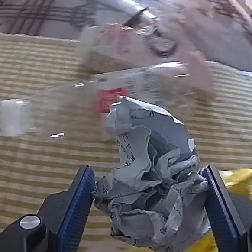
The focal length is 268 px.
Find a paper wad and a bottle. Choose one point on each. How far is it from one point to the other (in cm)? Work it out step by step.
Paper wad: pixel (152, 183), depth: about 9.6 cm
Bottle: pixel (96, 101), depth: about 21.0 cm
Gap in the image plane: about 5.4 cm
Depth gap = 21.0 - 9.6 = 11.4 cm
Total distance = sqrt(gap in the image plane^2 + depth gap^2) = sqrt(5.4^2 + 11.4^2) = 12.6 cm
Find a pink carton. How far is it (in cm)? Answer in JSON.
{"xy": [113, 49], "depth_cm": 27.0}
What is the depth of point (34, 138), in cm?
22.8
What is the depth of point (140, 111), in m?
0.11
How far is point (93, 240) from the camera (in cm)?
17.8
